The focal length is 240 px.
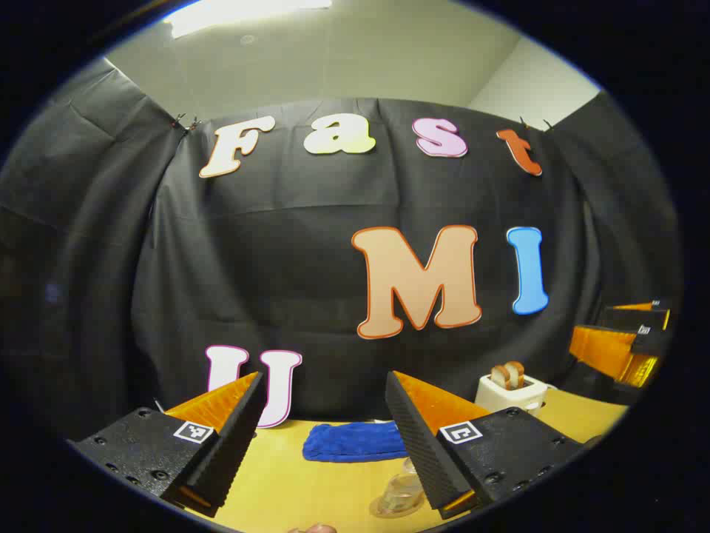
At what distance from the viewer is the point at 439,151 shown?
703 millimetres

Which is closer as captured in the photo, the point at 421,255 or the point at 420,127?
the point at 421,255

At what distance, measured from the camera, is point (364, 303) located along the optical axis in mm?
595

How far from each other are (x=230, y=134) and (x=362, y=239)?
0.807m

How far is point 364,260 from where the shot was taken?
0.603 metres

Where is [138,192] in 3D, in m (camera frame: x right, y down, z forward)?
(-0.811, -0.332, 0.574)

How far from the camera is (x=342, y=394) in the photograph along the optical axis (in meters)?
0.567

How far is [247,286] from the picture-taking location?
0.593 metres

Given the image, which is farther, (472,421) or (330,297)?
(330,297)

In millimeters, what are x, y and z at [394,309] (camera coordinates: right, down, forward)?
(101, 123, 583)

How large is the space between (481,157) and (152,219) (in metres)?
1.205

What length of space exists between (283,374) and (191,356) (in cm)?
31.3

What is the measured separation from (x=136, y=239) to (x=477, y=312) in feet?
3.759

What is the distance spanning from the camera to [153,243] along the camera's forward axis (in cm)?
58.6

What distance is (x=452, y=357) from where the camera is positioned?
58.7 centimetres

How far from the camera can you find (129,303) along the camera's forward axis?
533mm

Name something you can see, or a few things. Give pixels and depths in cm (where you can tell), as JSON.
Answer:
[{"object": "clear glass teacup", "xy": [401, 490]}, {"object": "blue cloth", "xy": [353, 441], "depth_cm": 41.4}, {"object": "wooden table", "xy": [292, 488]}, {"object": "white toaster", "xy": [509, 397]}]

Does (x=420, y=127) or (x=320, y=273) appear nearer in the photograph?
(x=320, y=273)
